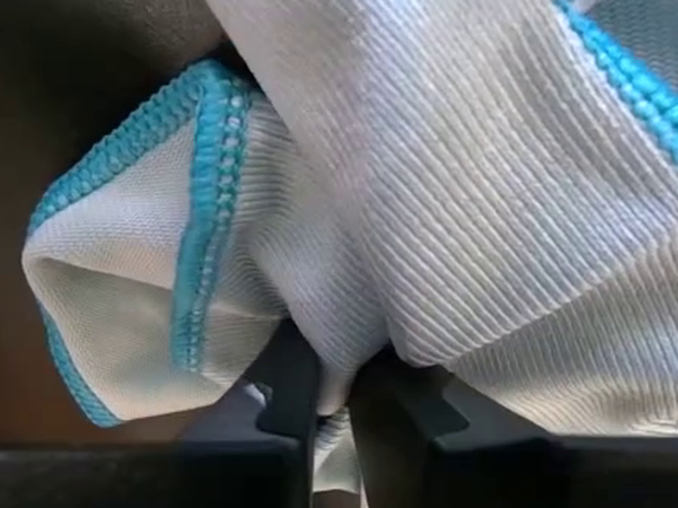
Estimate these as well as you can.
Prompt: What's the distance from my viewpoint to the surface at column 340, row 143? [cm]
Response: 8.2 cm

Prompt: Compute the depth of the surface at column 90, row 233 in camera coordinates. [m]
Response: 0.093 m

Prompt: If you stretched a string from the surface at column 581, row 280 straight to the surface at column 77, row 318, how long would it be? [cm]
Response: 9.8 cm

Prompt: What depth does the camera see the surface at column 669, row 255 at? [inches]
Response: 3.4 in

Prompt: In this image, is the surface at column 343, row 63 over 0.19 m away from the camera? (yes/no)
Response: No

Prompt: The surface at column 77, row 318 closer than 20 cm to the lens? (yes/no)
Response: Yes

